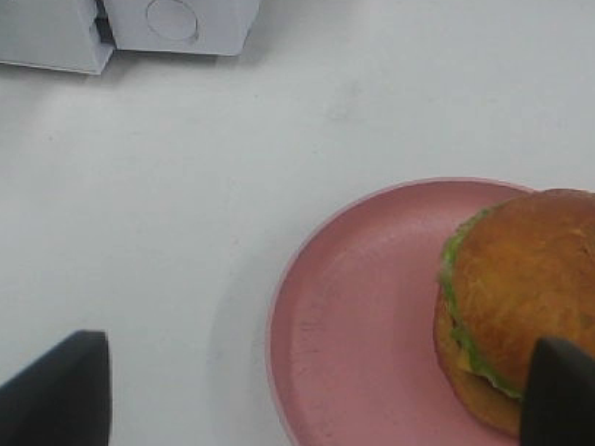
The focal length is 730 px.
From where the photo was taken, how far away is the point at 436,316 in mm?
366

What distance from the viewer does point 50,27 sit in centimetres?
51.5

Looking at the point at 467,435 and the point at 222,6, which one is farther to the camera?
the point at 222,6

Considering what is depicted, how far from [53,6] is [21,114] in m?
0.077

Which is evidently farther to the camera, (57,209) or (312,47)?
(312,47)

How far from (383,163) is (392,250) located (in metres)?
0.075

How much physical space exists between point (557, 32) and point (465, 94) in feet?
0.333

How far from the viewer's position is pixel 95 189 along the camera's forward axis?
1.521 ft

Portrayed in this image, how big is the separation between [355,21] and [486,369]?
1.101 ft

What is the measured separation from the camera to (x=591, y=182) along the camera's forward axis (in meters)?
0.446

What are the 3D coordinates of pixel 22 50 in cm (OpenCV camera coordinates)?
(-19.8, -12.5, 53.6)

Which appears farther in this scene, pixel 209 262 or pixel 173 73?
pixel 173 73

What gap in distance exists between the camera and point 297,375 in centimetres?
36.9

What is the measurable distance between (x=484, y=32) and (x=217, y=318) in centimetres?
30.4

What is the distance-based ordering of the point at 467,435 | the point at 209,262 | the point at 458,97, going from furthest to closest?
the point at 458,97
the point at 209,262
the point at 467,435

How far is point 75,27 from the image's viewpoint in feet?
1.673

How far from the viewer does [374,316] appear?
38.8cm

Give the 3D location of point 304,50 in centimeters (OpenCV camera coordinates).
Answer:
(0.5, -12.8, 54.0)

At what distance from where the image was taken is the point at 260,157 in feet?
1.553

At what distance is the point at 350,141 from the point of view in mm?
479

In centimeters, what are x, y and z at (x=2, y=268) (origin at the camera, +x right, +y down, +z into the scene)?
(-16.9, 2.6, 42.9)

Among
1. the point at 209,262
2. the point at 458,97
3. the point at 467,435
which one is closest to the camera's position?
the point at 467,435

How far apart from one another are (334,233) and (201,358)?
0.097 meters
